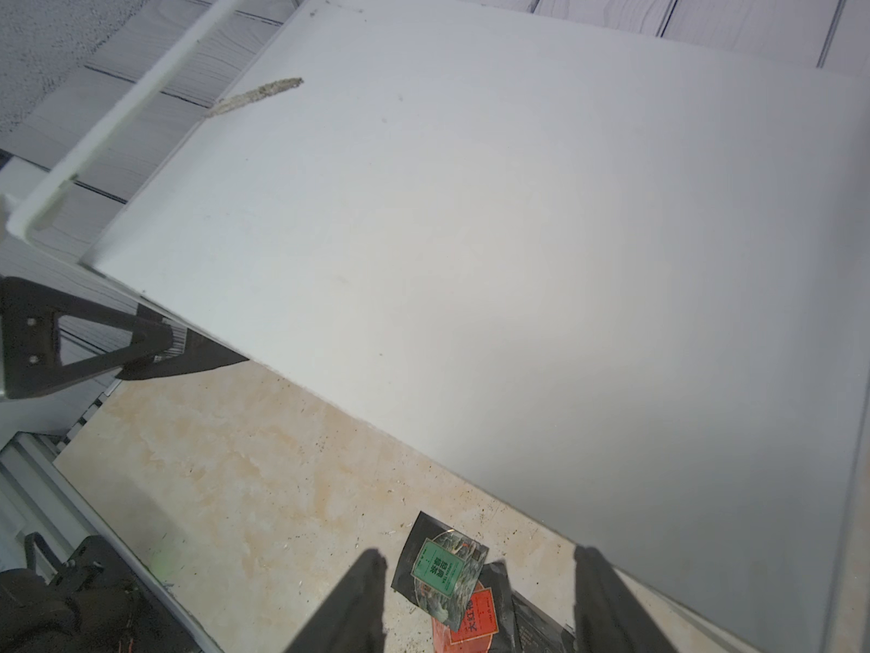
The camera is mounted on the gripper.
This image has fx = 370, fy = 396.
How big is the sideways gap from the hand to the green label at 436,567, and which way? 2.0 in left.
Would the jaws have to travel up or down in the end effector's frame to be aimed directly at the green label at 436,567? Down.
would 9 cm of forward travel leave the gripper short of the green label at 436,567 Yes.
